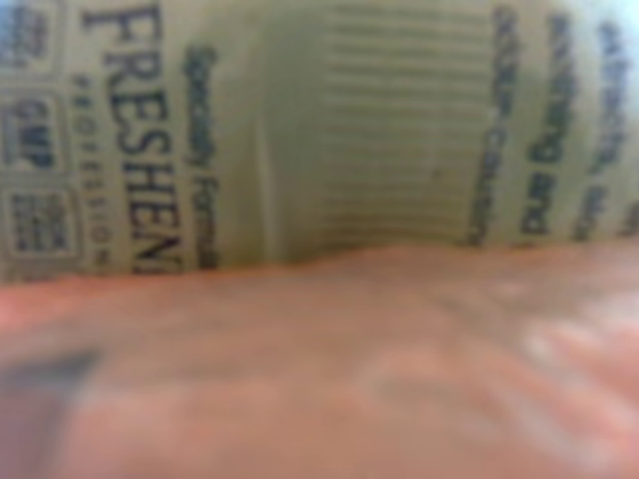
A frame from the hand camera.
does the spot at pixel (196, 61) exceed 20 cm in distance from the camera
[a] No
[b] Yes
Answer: a
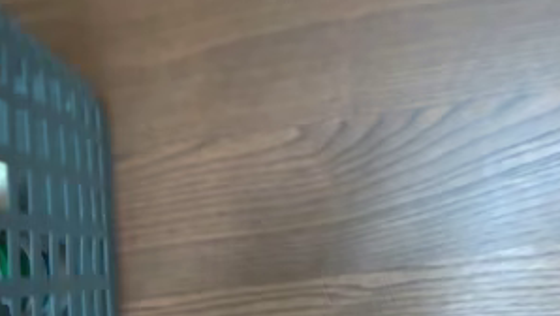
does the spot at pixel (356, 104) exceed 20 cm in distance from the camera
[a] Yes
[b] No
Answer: a
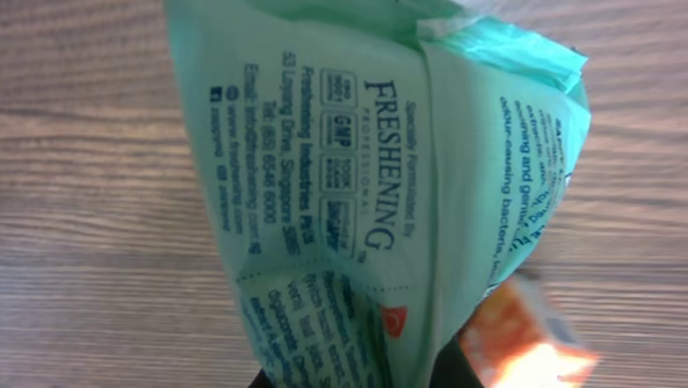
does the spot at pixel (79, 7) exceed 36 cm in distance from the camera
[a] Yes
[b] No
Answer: b
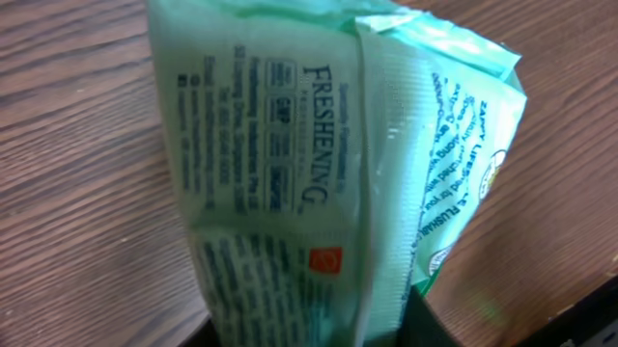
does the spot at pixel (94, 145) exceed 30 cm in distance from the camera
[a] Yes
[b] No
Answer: b
